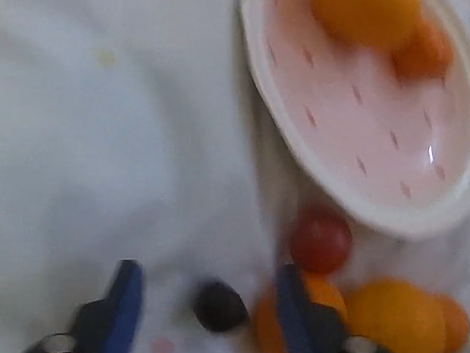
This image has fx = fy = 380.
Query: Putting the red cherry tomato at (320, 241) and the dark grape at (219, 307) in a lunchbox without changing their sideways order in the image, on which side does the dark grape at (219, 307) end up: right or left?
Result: left
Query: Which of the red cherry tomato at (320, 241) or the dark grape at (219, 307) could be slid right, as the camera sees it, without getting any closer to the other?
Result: the red cherry tomato
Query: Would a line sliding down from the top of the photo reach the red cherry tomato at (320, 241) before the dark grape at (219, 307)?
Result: yes
